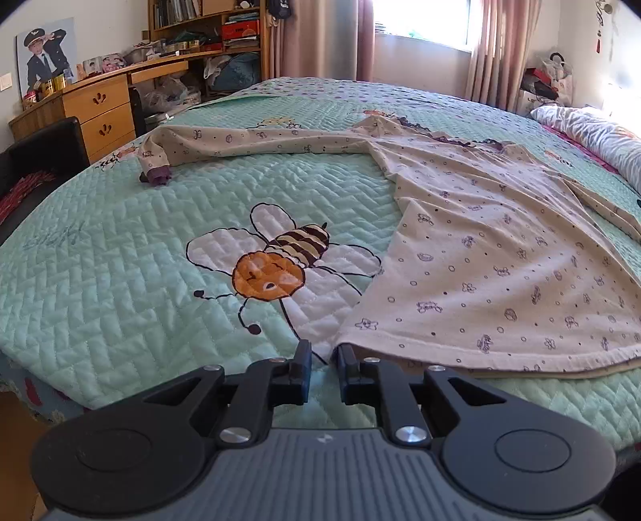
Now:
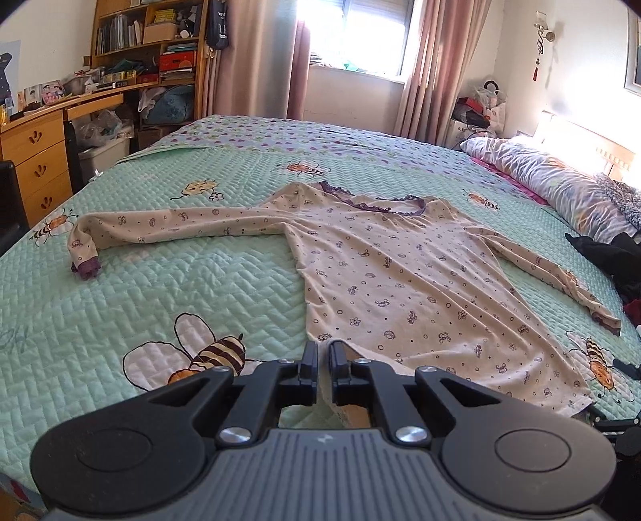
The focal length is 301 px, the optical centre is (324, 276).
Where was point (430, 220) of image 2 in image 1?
[509, 159]
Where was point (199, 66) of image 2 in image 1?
[263, 34]
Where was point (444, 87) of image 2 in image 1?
[511, 57]
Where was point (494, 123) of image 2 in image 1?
[563, 95]
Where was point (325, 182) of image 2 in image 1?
[403, 119]
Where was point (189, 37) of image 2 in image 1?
[250, 7]
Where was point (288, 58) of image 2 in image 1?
[353, 26]
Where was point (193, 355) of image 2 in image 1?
[270, 238]
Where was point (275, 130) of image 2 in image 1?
[347, 87]
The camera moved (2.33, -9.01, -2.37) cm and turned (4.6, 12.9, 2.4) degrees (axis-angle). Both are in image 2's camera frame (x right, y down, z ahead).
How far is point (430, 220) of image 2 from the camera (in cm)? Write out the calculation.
Match in image 1: (509, 159)
Lens distortion: too large to triangulate
Depth ≈ 62.3 cm
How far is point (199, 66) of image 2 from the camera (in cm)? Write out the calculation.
Match in image 1: (263, 34)
Lens distortion: too large to triangulate
Depth ≈ 161.1 cm
